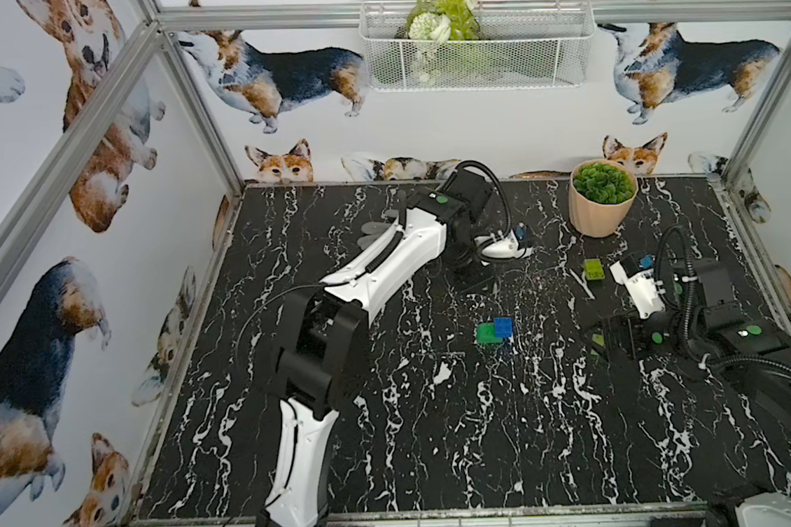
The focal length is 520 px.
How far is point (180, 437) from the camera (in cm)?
87.1
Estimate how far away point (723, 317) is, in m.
0.65
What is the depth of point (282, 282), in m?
1.07
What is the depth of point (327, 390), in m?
0.54
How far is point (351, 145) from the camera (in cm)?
121.7
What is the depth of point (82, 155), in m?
0.72
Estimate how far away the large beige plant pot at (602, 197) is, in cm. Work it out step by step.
Actual size ~ 13.6 cm
Edges: (569, 197), (636, 197)
Size in the image = 636 - 569 = 67 px
Distance = focal length * actual size / size in the image = 520 * 13.6 / 67 = 105.6 cm
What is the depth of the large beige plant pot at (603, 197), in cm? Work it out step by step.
Actual size ~ 16.5 cm
Edges: (603, 158), (603, 236)
Size in the image = 236 - 158 = 78 px
Distance = focal length * actual size / size in the image = 520 * 16.5 / 78 = 110.0 cm
